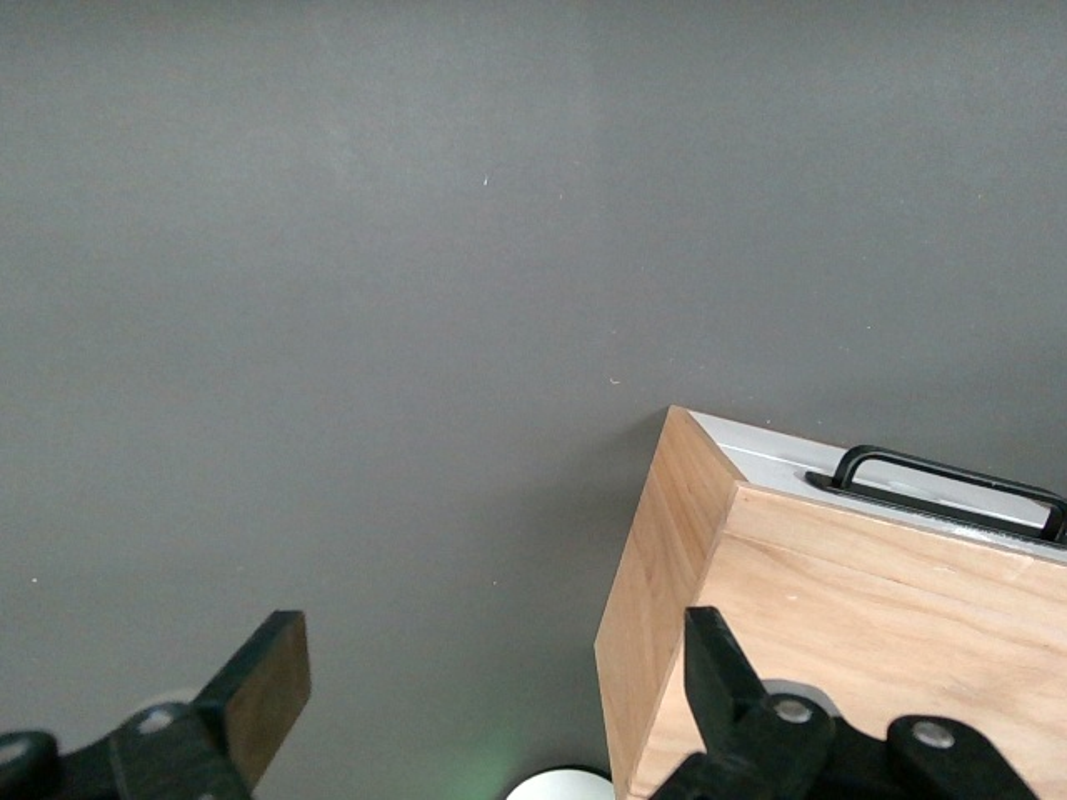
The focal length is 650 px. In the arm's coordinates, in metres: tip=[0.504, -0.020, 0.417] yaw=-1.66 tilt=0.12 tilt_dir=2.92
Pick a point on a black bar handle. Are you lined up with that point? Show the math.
Black bar handle: pixel (872, 492)
Going straight down, the gripper lands at: (534, 379)
Offset right in the picture: about 0.230 m
Offset up in the picture: about -0.055 m
Picture right, in the arm's axes = (cos(yaw), sin(yaw)) = (cos(-1.66), sin(-1.66)) = (-0.089, -0.996)
Picture up, in the arm's axes = (-sin(yaw), cos(yaw)) = (0.996, -0.089)
Move = offset right * picture right + offset up * picture up = 0.230 * (-0.089, -0.996) + (-0.055) * (0.996, -0.089) = (-0.075, -0.224) m
Target = tip + move = (0.504, -0.020) + (-0.075, -0.224) = (0.429, -0.244) m
Length of the move = sqrt((-0.075)^2 + (-0.224)^2) = 0.236 m
Lined up (within 0.02 m)? 0.236 >= 0.02, so no
